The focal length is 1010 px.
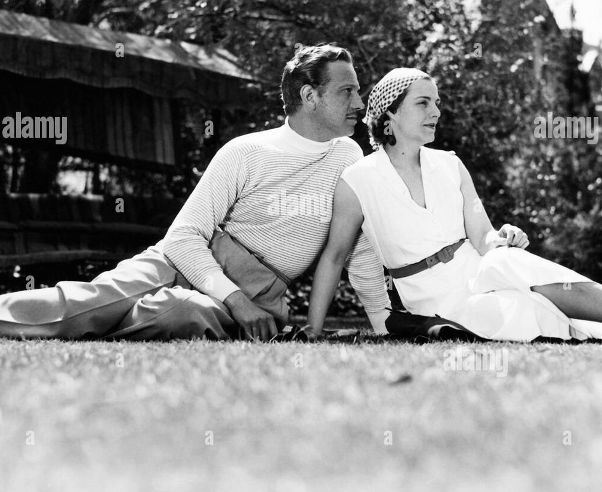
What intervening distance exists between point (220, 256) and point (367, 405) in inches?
108

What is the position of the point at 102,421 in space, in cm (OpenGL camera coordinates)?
(-59, -52, -298)

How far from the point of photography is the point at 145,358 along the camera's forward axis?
4.18 meters

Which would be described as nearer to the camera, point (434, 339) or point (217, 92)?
point (434, 339)

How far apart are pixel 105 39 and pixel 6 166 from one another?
130 inches

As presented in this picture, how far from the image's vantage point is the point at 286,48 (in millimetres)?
11435

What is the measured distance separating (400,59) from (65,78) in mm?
3691

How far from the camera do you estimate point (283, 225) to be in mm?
5800

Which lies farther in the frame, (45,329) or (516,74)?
(516,74)

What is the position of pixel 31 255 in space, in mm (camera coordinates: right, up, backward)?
(-2871, -102, -10732)

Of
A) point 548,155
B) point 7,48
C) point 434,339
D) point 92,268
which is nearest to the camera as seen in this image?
point 434,339

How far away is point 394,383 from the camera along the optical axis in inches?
138

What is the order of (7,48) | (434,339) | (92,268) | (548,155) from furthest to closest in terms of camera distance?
(548,155) > (92,268) > (7,48) > (434,339)

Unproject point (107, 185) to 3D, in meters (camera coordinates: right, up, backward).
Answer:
(-2.53, 0.80, -13.15)

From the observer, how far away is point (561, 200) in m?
14.9

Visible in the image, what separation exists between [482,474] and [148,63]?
8830 millimetres

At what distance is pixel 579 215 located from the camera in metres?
13.8

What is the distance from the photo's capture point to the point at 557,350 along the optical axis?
14.9ft

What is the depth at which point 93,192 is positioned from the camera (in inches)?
512

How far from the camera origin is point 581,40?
54.0ft

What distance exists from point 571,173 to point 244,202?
10182 mm

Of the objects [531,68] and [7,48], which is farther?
[531,68]

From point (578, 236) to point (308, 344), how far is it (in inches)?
364
